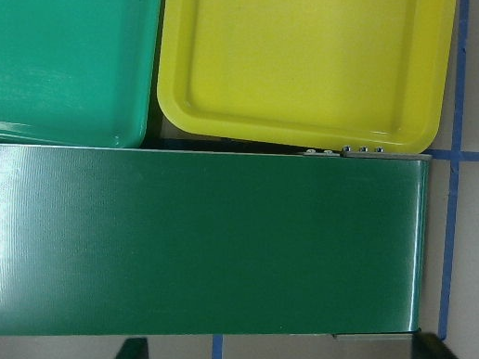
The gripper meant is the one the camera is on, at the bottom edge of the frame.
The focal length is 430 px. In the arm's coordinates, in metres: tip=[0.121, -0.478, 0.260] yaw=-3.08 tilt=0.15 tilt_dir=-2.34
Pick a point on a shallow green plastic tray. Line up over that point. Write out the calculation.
Shallow green plastic tray: pixel (50, 45)
Spot straight below the gripper: (233, 259)
Error right in the image ≈ -0.157 m
Error up in the image ≈ 0.190 m
Image right, in the arm's axes = (cos(yaw), sin(yaw)) = (cos(-3.08), sin(-3.08)) = (-0.998, -0.062)
Image up, in the arm's axes = (-sin(yaw), cos(yaw)) = (0.062, -0.998)
Move = error right * image right + error up * image up = -0.157 * (-0.998, -0.062) + 0.190 * (0.062, -0.998) = (0.168, -0.180) m
Target = tip + move = (0.121, -0.478) + (0.168, -0.180) = (0.289, -0.658) m
Length of the move = sqrt(0.168^2 + (-0.180)^2) = 0.246 m
Lined up before moving (within 0.02 m)? 0.246 >= 0.02, so no
